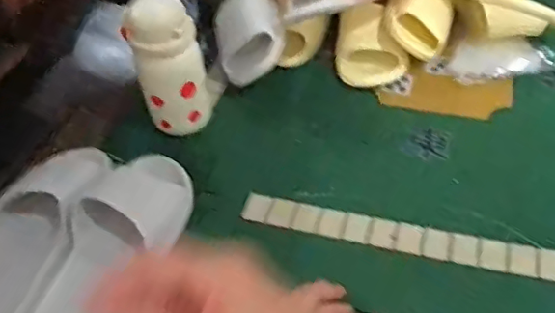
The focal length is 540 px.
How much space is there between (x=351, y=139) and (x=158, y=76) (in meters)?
0.267

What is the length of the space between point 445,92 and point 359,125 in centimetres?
14.2

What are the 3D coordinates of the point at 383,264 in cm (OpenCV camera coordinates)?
(11.9, 12.0, 59.3)

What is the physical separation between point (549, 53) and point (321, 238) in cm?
45.3

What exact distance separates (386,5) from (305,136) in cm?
24.9

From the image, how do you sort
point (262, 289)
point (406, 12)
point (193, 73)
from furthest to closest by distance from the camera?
point (406, 12) > point (193, 73) > point (262, 289)

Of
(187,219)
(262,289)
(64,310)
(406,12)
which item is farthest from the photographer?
(406,12)

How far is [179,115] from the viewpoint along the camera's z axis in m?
0.724

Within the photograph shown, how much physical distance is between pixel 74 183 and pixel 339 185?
1.043 feet

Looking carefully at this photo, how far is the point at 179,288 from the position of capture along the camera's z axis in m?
0.268

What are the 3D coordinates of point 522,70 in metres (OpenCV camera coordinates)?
(0.363, -0.128, 0.782)

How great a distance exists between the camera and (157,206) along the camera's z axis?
0.640 meters

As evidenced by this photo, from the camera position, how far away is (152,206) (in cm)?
63.8

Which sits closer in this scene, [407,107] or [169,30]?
[169,30]

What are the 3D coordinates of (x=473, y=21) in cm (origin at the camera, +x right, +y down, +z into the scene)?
(30.3, -20.7, 81.8)

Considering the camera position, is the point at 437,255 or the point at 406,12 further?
the point at 406,12

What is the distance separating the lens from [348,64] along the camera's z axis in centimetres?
79.7

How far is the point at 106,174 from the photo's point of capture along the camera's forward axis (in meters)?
0.663

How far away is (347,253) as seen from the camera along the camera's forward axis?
60.5 cm

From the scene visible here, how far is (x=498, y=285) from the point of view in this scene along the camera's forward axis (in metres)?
0.564

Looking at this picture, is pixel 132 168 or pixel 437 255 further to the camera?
pixel 132 168

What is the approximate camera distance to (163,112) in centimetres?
71.8

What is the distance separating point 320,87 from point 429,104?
159 millimetres
